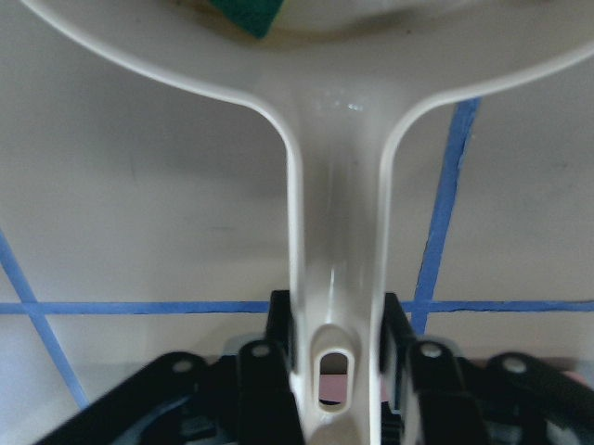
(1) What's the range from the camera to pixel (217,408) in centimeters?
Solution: 10.1 cm.
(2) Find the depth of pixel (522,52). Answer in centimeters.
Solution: 13.2 cm.
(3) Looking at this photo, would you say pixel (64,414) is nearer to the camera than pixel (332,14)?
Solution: No.
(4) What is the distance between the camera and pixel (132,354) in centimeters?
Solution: 26.4 cm.
